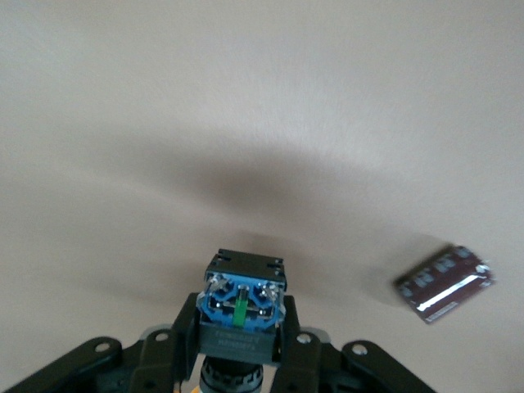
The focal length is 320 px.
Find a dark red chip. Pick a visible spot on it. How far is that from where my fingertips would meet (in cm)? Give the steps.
Where the fingertips would meet: pixel (243, 313), depth ≈ 16.4 cm
Dark red chip: pixel (446, 283), depth ≈ 20.2 cm
Ahead = object depth - fingertip depth = 20.2 - 16.4 = 3.8 cm
Right of the fingertips ≈ 12.8 cm
Down from the fingertips ≈ -0.4 cm
Distance = sqrt(ahead^2 + right^2 + down^2) = sqrt(3.8^2 + 12.8^2 + (-0.4)^2) = 13.4 cm
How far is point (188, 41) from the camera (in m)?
0.21
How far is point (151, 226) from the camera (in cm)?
22.6
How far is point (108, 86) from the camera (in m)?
0.21
